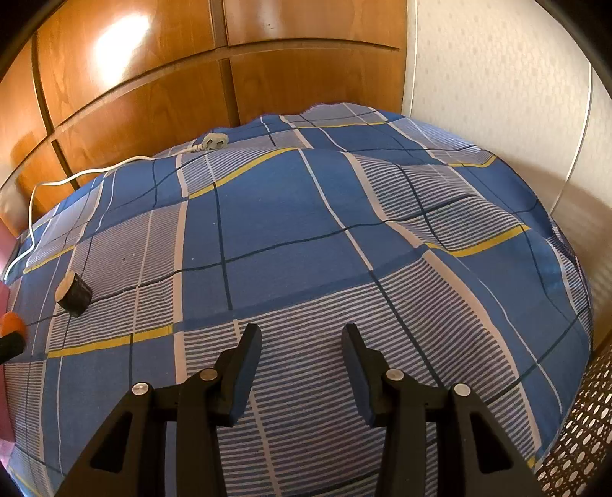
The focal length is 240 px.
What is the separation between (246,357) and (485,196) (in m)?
0.304

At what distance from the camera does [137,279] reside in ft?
0.524

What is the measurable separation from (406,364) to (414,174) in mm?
159

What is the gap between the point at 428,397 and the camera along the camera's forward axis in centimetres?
6.4

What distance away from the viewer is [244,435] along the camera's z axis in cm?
9.0

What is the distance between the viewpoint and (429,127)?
31.8 cm

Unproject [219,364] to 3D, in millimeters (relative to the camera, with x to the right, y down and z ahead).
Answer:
(-32, 38, 82)

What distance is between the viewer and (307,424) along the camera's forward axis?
0.310 feet

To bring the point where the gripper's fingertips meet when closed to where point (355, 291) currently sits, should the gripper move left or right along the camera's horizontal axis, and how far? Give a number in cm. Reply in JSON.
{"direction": "right", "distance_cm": 3.3}

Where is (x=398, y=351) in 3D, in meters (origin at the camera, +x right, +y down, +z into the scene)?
(0.054, 0.046, 0.116)

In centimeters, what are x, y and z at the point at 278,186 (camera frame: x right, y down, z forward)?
(-2.0, -7.5, 20.9)

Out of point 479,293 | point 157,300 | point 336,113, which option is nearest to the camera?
point 479,293

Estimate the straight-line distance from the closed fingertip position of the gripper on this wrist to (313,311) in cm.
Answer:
1.4

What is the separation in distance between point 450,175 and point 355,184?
15.2 cm

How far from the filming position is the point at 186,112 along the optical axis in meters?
0.324

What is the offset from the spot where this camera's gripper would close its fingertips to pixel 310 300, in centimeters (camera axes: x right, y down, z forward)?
(0.5, -1.6, 1.2)

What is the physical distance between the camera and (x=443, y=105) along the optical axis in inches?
12.79

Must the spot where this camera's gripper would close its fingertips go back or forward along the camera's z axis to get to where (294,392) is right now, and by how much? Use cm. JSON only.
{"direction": "back", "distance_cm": 2.3}

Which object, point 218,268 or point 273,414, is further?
point 218,268

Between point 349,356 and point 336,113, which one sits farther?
point 336,113

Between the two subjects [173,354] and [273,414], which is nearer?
[273,414]

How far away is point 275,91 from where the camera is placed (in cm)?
34.9

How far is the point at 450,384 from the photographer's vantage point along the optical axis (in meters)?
0.092

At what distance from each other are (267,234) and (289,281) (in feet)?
0.161

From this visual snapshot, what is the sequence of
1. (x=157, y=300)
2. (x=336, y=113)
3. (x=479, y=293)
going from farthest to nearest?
(x=336, y=113)
(x=157, y=300)
(x=479, y=293)

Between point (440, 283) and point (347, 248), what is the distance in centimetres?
7.1
